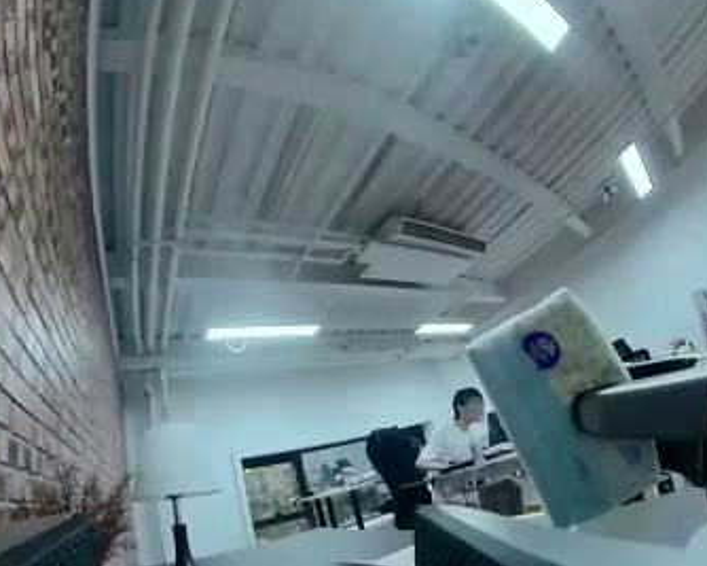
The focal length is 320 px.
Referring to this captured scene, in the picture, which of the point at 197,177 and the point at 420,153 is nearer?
the point at 197,177

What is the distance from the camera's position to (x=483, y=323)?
4870 millimetres

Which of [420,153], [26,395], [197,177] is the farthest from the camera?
[420,153]

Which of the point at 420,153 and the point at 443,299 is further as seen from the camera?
the point at 443,299

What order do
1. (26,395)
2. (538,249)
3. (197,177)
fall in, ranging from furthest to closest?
1. (538,249)
2. (197,177)
3. (26,395)

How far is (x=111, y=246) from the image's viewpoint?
2158mm

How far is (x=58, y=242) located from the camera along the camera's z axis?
689mm

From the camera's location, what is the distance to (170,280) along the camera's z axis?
2208mm

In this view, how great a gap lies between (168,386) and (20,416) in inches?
135.68

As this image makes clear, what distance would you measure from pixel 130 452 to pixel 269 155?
3.283 meters

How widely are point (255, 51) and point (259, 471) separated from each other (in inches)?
158.96

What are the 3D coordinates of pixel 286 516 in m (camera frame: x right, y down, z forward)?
(-0.658, 2.824, 3.202)

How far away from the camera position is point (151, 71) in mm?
1130

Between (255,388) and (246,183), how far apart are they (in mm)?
2572

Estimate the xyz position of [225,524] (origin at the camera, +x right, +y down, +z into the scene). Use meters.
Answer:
(-1.291, 2.711, 2.732)

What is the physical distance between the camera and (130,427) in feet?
8.819

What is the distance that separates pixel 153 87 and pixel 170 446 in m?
1.622

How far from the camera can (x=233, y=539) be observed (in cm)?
268.5

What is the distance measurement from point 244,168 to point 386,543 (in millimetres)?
2325

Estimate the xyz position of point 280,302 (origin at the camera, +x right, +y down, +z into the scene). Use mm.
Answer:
(-765, 193, 3363)

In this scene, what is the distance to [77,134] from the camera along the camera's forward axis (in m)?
0.872

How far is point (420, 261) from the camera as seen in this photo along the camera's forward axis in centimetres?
331.3

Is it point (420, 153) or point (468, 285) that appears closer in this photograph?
point (420, 153)
